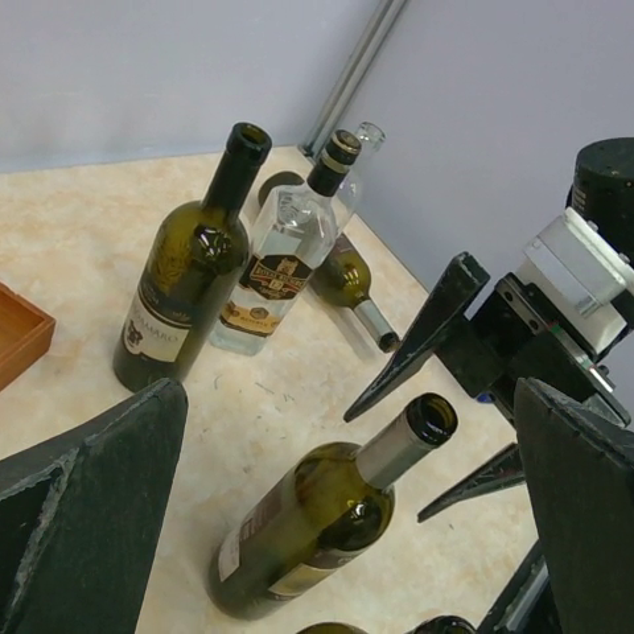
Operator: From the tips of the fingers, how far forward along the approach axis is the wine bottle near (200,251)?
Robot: 23.9 centimetres or so.
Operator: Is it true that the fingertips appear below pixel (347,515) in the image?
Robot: No.
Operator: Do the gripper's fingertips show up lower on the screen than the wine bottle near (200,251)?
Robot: Yes.
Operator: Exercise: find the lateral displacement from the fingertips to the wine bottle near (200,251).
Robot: Close to 11.4 centimetres left.
